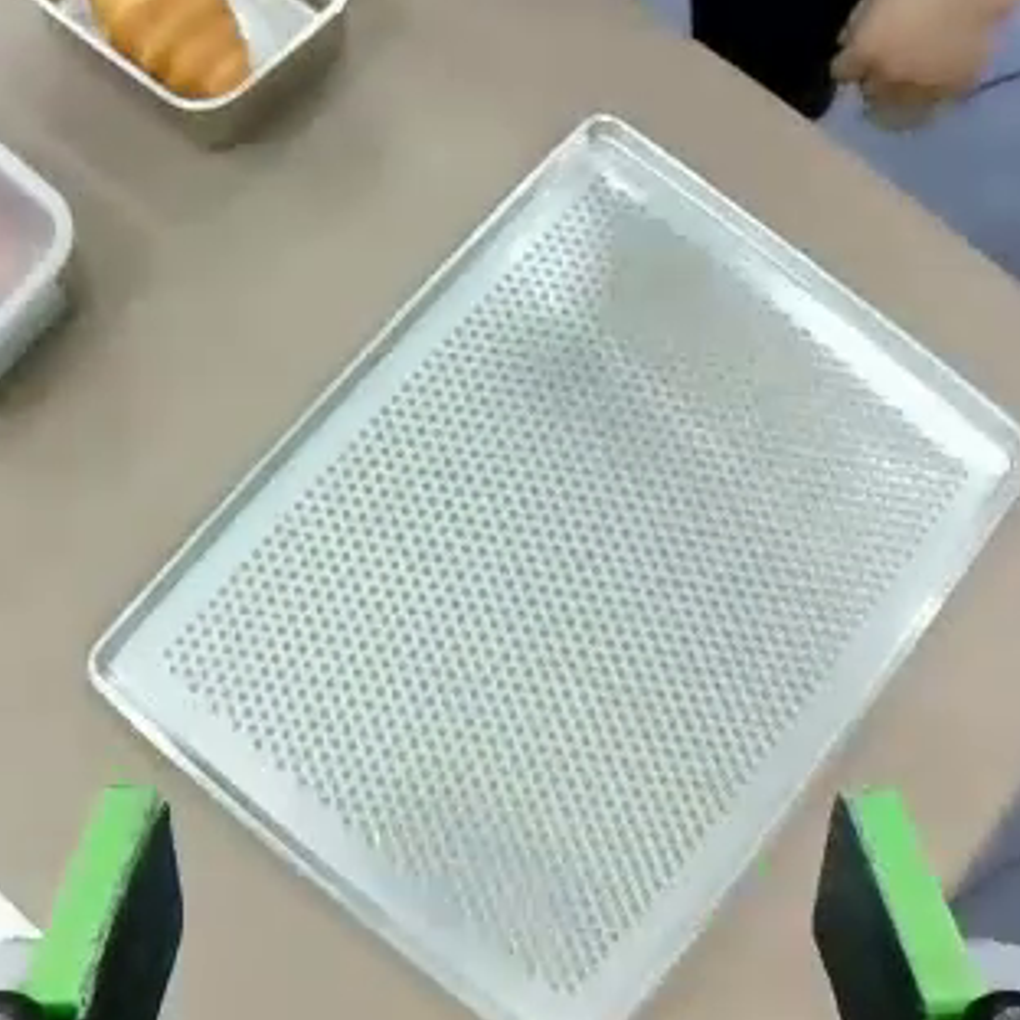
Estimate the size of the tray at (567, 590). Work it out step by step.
True span ~ 40.6 cm
Edges: (321, 885), (815, 267)
Apparent span = sqrt((815 - 321)**2 + (885 - 267)**2) = 791 px
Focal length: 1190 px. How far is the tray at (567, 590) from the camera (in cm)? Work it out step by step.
Distance from the camera = focal length * true span / apparent span = 1190 * 40.6 / 791 = 61.1 cm
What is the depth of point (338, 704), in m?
0.56
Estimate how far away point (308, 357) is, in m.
0.60
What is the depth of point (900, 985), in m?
0.10
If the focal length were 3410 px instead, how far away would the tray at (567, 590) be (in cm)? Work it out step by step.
Distance from the camera = focal length * true span / apparent span = 3410 * 40.6 / 791 = 175.0 cm
